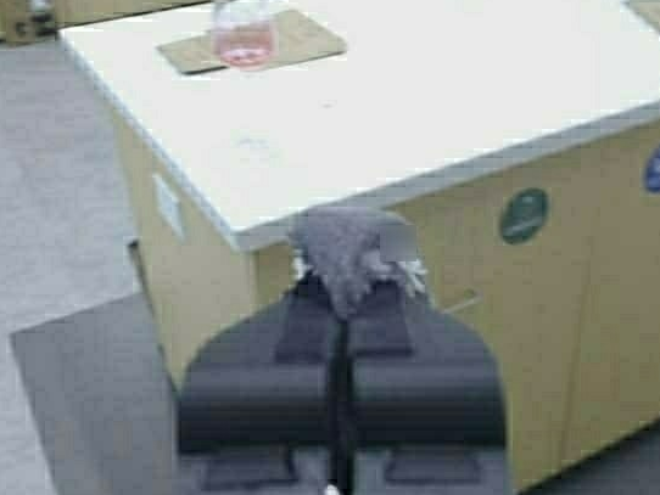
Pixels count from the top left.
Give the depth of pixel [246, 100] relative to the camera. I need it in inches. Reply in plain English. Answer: From the lens, pixel [246, 100] is about 46.1 inches away.
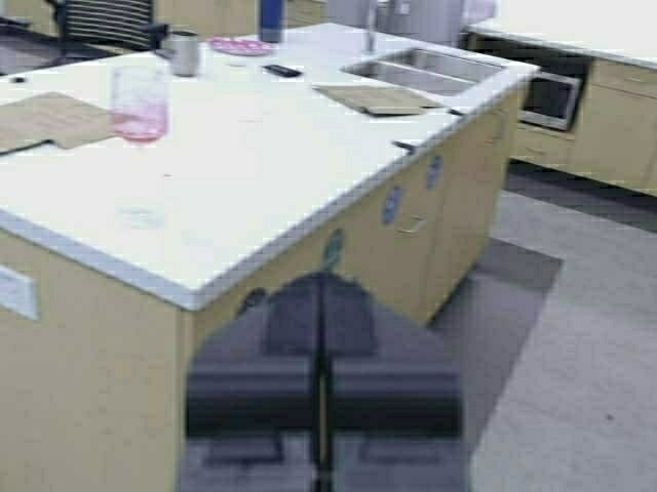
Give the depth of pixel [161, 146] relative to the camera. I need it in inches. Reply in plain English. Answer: From the lens, pixel [161, 146] is about 48.8 inches away.
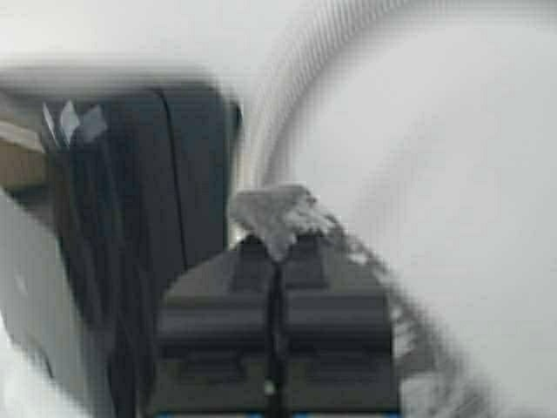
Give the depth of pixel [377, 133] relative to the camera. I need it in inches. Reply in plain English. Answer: From the lens, pixel [377, 133] is about 13.8 inches away.
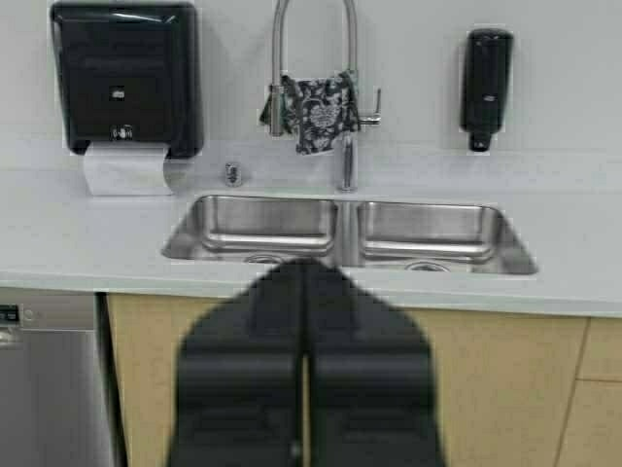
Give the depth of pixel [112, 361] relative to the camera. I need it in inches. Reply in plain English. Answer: From the lens, pixel [112, 361] is about 48.9 inches away.
